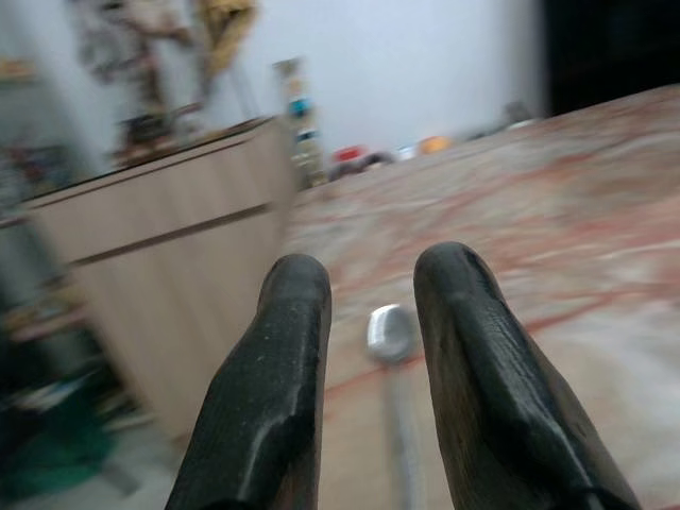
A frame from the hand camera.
So how far away from us is the spoon at (390, 344) in this picture? (in cm) 34.0 centimeters
So how far is point (604, 396) from the spoon at (390, 344)? (in cm) 14.6 centimeters
Which is the more distant of point (605, 267) and point (612, 116)? Point (612, 116)
Give the depth of point (614, 128) relative to the camera. (in cm) 79.0 centimeters
Given 80 centimeters, is point (585, 250) nearer the camera than that? Write 1 for yes and 0 for no. 1
